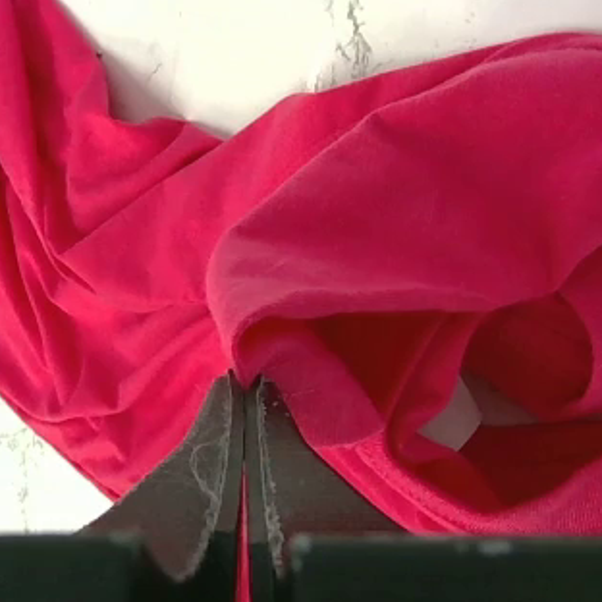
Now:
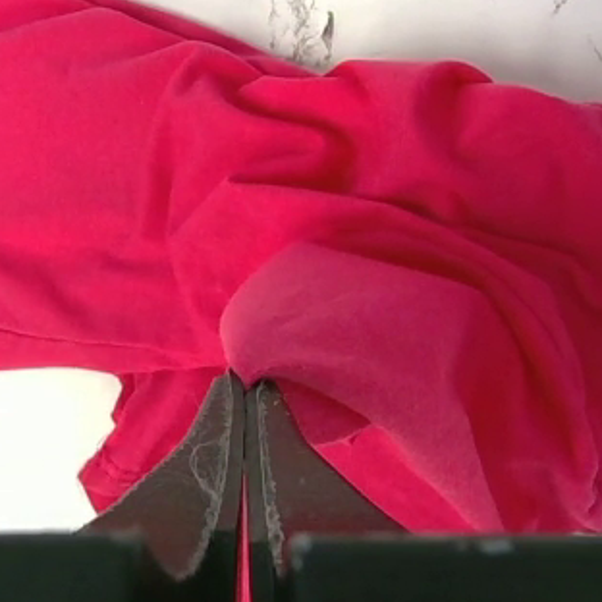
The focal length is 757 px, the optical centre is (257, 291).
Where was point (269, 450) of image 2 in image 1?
on the gripper
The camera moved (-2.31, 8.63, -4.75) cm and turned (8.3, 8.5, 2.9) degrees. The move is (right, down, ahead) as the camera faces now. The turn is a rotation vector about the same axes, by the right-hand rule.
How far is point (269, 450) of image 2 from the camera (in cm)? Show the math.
Match in image 1: it moves with the camera, so can't triangulate
Depth by eye ≈ 10.5 cm
